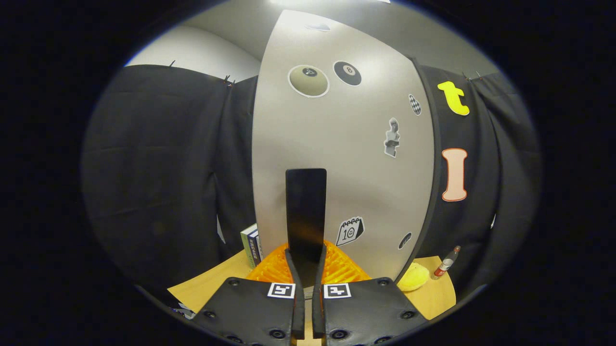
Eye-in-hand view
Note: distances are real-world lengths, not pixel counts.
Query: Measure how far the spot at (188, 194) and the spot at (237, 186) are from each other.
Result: 32.2 cm
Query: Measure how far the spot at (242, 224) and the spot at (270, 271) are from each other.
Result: 91.6 cm
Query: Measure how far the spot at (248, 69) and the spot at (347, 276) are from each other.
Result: 216.4 cm
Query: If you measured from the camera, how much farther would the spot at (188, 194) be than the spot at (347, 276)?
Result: 63.7 cm
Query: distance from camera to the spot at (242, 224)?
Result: 86.8 cm
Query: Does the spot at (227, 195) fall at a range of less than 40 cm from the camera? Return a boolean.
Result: False
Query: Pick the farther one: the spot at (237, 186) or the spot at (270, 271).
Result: The spot at (237, 186)
